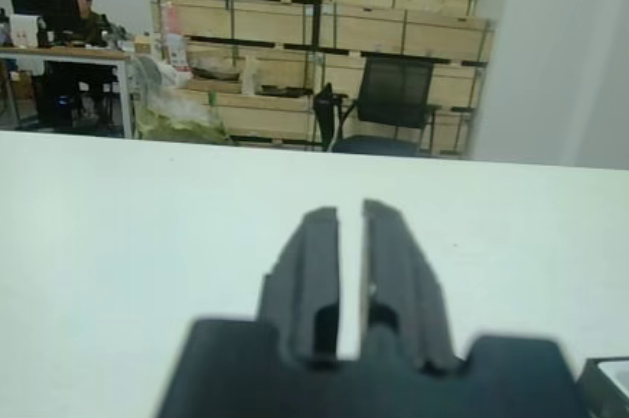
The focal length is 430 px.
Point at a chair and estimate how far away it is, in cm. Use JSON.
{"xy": [394, 101], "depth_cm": 265.7}
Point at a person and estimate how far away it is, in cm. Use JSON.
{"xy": [78, 9], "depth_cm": 315.6}
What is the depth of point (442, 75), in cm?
290.1
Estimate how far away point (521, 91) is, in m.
2.818
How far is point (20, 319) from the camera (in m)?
0.250
